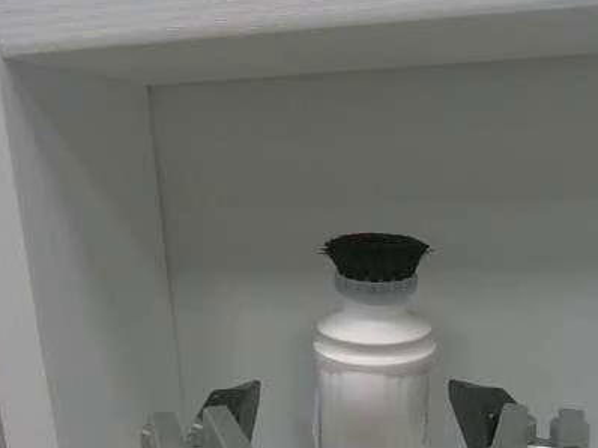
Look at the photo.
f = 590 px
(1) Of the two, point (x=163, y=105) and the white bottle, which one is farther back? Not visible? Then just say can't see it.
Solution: point (x=163, y=105)
